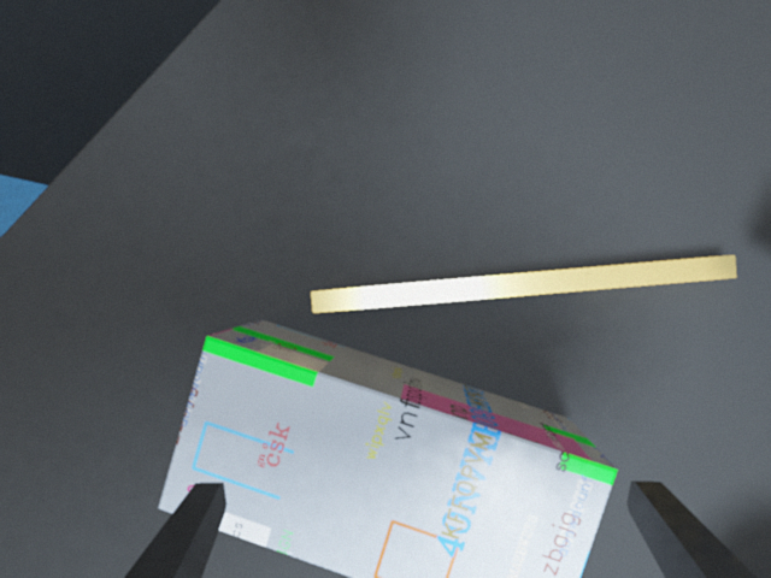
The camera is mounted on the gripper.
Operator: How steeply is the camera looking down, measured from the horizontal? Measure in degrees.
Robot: 84
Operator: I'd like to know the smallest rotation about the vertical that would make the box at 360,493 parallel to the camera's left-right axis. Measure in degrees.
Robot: 17
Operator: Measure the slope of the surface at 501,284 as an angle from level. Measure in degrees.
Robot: 0
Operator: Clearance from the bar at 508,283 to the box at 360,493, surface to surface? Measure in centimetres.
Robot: 1.1
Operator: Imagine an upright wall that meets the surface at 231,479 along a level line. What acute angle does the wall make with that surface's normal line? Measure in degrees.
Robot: 0
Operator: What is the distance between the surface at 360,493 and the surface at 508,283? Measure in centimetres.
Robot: 9.3
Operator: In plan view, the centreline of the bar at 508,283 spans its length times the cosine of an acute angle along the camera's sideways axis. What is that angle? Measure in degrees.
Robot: 5
